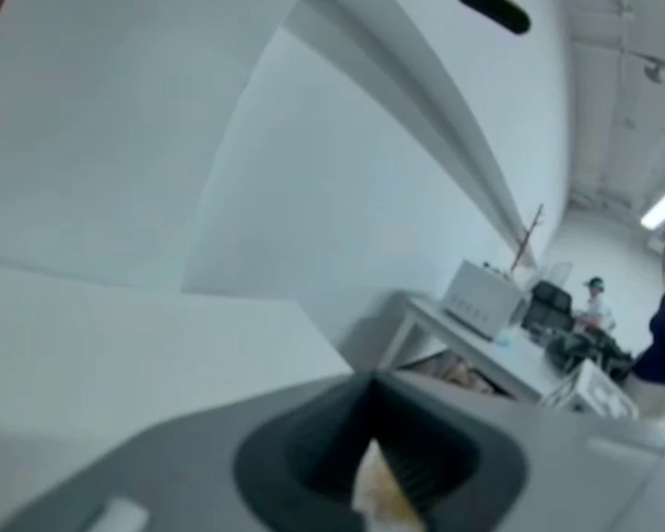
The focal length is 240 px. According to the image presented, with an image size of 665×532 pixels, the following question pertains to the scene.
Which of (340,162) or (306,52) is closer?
(306,52)

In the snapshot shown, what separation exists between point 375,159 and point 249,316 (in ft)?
1.870

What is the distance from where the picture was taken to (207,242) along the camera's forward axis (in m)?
0.546

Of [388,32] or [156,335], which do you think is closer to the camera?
[156,335]

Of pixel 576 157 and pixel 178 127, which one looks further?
pixel 576 157

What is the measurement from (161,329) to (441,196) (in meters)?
1.057

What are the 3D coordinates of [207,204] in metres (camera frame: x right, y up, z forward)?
(-0.279, 0.133, 0.506)

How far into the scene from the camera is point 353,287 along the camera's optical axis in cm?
91.2

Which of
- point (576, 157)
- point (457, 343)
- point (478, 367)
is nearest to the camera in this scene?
point (478, 367)

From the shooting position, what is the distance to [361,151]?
653 mm

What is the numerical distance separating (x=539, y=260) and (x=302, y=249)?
158.30 inches

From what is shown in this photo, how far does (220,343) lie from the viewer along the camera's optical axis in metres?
0.332

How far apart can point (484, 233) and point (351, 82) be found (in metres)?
1.378

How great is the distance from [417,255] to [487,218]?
742 millimetres

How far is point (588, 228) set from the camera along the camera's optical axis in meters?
2.897

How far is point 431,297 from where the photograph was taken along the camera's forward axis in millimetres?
1369

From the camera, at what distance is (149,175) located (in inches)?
11.39

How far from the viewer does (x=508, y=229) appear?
5.695 ft

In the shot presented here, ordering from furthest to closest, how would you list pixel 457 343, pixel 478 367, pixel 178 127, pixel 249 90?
pixel 457 343
pixel 478 367
pixel 249 90
pixel 178 127

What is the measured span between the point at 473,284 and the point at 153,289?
0.994 meters

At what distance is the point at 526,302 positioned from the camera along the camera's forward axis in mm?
911

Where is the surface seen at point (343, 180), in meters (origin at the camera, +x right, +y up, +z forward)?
(0.029, 0.247, 0.669)

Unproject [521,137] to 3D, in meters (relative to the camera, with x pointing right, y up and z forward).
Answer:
(0.930, 0.650, 0.890)
